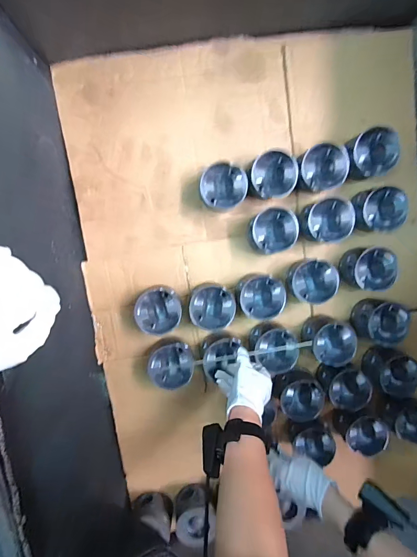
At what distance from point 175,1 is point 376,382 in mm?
798

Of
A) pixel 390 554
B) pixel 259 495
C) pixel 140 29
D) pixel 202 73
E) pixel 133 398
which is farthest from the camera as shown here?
pixel 133 398

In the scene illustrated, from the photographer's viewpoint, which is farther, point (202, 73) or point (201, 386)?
point (201, 386)

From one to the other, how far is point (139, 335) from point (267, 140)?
48.3 cm

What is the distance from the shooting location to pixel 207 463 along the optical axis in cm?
49.0

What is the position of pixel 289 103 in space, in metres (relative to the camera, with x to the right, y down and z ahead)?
(0.163, -0.351, 0.673)

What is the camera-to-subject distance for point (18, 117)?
0.491 m

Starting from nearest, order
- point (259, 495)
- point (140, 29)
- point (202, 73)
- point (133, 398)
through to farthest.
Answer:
point (259, 495) → point (140, 29) → point (202, 73) → point (133, 398)

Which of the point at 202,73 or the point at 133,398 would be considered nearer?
the point at 202,73

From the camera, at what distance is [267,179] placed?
0.663 meters

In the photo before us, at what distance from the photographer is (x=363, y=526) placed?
50.6cm

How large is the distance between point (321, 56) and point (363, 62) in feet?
0.276

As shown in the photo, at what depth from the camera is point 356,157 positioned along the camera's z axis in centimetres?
62.5

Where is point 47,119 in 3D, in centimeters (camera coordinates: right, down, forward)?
(-29.0, -28.6, 60.3)

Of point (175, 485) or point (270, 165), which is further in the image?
point (175, 485)

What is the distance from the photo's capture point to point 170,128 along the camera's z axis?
26.22 inches

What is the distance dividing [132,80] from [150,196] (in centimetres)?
22.2

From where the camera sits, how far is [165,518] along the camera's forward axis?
2.325 ft

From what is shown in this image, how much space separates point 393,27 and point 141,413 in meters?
0.934

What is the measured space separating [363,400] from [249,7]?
776 millimetres

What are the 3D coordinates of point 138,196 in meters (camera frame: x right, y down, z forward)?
(-0.142, -0.165, 0.680)

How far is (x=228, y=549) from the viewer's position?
0.354 metres

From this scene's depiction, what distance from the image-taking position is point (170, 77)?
0.651 meters
